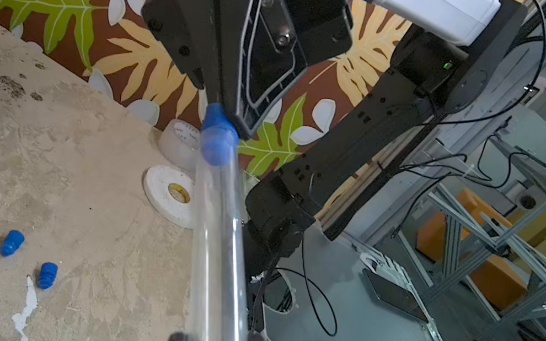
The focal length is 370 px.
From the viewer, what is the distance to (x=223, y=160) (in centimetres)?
12.6

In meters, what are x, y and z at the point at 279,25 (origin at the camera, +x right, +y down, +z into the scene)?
(0.002, -0.068, 0.183)

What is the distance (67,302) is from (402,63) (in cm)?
45.7

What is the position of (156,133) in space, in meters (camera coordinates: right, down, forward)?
(-0.233, -0.070, 0.704)

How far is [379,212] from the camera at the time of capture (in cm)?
92.9

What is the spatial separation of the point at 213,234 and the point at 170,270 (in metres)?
0.40

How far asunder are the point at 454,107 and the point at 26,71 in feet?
2.04

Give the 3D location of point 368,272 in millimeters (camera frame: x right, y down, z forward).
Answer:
(198, 206, 873)

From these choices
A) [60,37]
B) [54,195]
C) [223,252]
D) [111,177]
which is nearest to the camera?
[223,252]

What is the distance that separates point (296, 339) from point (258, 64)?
0.46 metres

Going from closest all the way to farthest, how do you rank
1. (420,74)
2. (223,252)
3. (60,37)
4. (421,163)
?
(223,252) → (420,74) → (60,37) → (421,163)

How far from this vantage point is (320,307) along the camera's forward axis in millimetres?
653

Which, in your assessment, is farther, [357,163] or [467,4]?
[357,163]

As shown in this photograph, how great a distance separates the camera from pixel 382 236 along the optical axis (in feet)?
3.28

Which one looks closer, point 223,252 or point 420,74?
point 223,252

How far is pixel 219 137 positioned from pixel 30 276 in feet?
1.03

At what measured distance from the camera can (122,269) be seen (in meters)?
0.42

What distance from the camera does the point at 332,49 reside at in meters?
0.20

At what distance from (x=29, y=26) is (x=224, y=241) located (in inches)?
30.94

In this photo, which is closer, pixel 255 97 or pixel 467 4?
pixel 255 97

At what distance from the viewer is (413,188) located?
880 mm

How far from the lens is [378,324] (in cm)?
75.0

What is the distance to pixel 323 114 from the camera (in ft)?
2.60
